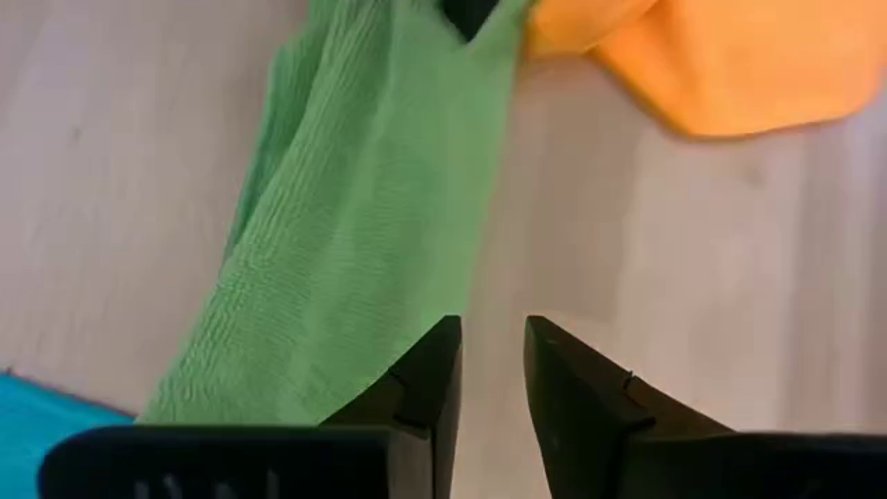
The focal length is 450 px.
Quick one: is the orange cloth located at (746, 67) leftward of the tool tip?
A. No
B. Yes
A. No
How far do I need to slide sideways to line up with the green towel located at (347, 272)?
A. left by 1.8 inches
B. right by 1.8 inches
A. left by 1.8 inches
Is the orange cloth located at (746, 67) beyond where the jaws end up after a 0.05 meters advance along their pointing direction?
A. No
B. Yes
B. Yes
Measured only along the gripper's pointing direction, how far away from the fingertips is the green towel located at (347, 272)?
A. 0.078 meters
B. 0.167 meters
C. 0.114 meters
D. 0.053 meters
D. 0.053 meters
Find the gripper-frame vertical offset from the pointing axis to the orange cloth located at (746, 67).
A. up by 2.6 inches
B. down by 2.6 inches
A. up by 2.6 inches
